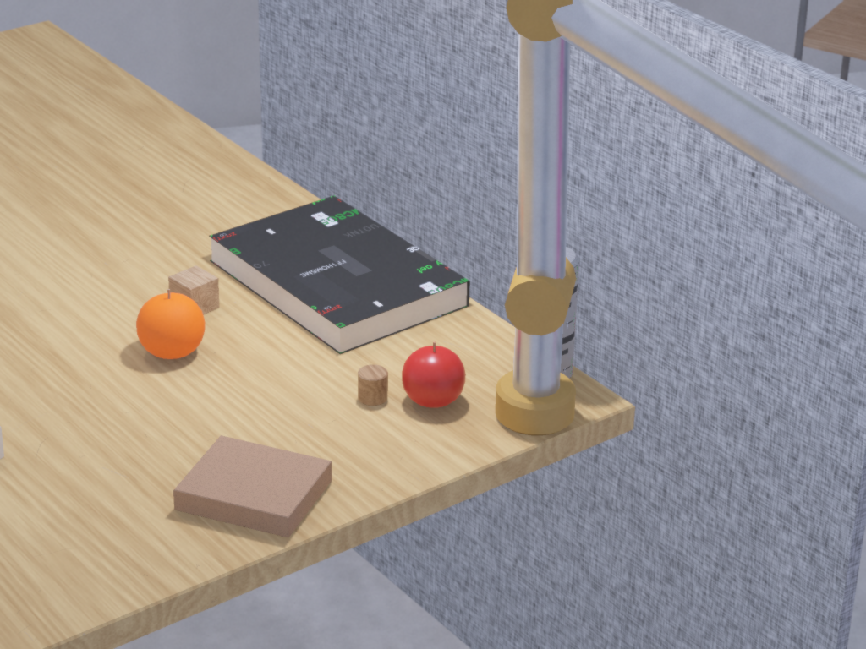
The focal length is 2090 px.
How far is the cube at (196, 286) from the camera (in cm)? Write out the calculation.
Real span ≈ 5.2 cm
Opposite edges: (176, 273), (218, 301)
Span in the image = √((218 − 176)² + (301 − 273)²) = 50 px
Depth = focal length × real span / span in the image = 2090 × 5.2 / 50 = 217.4 cm
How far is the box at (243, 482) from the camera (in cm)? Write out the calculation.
Real span ≈ 11.6 cm
Opposite edges: (190, 470), (315, 500)
Span in the image = √((315 − 190)² + (500 − 470)²) = 129 px
Depth = focal length × real span / span in the image = 2090 × 11.6 / 129 = 187.9 cm
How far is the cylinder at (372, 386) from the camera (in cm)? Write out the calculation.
Real span ≈ 3.9 cm
Opposite edges: (372, 364), (372, 405)
Span in the image = 405 − 364 = 41 px
Depth = focal length × real span / span in the image = 2090 × 3.9 / 41 = 198.8 cm
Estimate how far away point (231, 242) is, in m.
2.219
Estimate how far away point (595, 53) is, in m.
1.740
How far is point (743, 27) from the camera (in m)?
4.858
